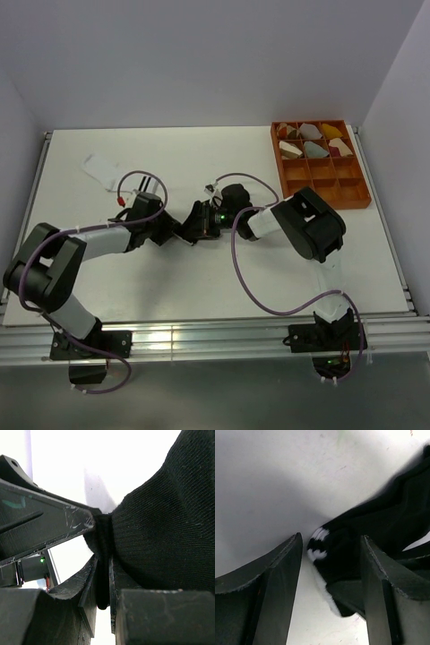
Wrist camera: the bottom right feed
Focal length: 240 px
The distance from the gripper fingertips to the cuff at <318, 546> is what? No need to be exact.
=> ~0.01 metres
